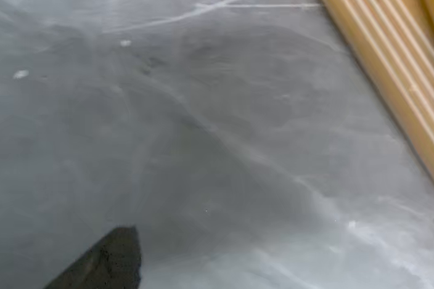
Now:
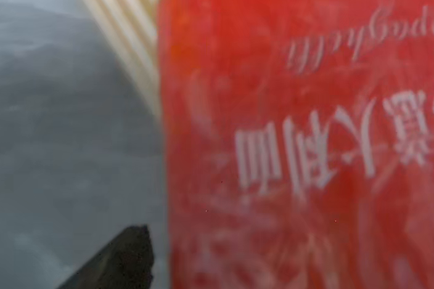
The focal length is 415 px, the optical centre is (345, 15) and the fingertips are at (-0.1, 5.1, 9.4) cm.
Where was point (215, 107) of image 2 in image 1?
out of view
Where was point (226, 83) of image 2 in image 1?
out of view
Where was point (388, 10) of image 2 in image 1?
out of view
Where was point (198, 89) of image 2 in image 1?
out of view
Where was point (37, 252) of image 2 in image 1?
[308, 187]
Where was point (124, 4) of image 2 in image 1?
[396, 44]
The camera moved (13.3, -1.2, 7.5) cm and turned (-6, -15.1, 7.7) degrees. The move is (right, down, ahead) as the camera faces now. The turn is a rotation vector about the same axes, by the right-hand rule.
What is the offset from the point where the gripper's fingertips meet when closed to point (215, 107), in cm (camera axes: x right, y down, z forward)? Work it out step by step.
Match in image 1: out of view, so can't triangulate
Depth ≈ 7.4 cm
Right of the camera = (x - centre x) × depth / focal length = (215 - 345) × 7.4 / 415 = -2.3 cm
Down from the camera = (y - centre y) × depth / focal length = (107 - 15) × 7.4 / 415 = 1.6 cm
Offset = (right, down, depth) - fingertips = (-2.3, 1.6, 7.4) - (-0.1, 5.1, 9.4) = (-2.2, -3.5, -2.0) cm
Between the fingers? no
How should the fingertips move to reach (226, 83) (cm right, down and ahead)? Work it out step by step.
Match in image 1: out of view, so can't triangulate
Depth ≈ 7.5 cm
Right of the camera = (x - centre x) × depth / focal length = (226 - 345) × 7.5 / 415 = -2.2 cm
Down from the camera = (y - centre y) × depth / focal length = (83 - 15) × 7.5 / 415 = 1.2 cm
Offset = (right, down, depth) - fingertips = (-2.2, 1.2, 7.5) - (-0.1, 5.1, 9.4) = (-2.1, -3.9, -1.9) cm
Between the fingers? no
